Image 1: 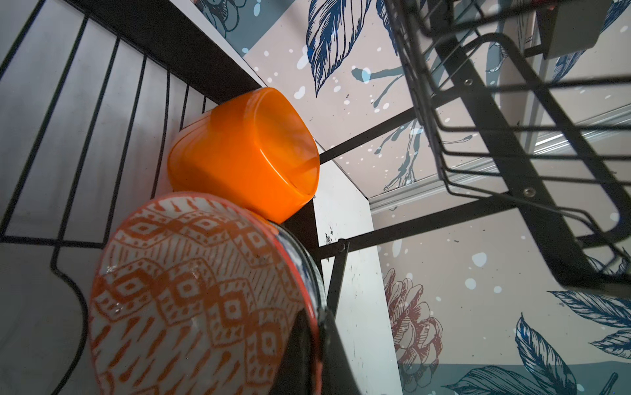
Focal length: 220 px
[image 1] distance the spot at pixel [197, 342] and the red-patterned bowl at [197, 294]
~2.5 centimeters
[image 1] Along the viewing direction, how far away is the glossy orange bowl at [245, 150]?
~14.9 centimeters
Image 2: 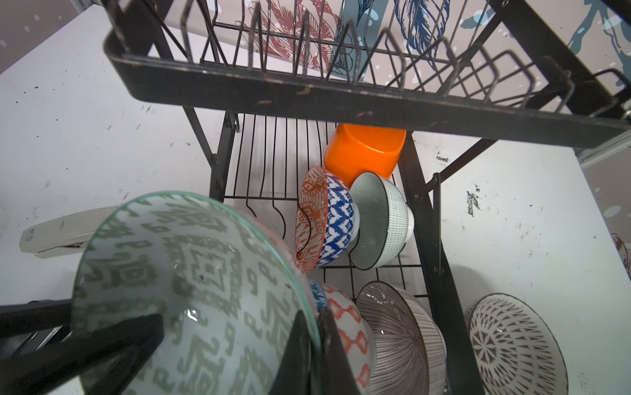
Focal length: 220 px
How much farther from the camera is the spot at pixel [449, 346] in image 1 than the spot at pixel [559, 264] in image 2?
14.8 centimeters
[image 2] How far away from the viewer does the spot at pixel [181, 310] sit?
~13.2 centimeters
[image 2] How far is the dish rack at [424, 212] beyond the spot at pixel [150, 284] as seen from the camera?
~18.5 centimeters
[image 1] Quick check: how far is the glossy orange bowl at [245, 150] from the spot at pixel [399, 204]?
~67.4 centimeters
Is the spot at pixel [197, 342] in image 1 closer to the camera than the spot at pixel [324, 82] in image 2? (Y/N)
N
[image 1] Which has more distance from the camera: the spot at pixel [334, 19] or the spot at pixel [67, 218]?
the spot at pixel [334, 19]
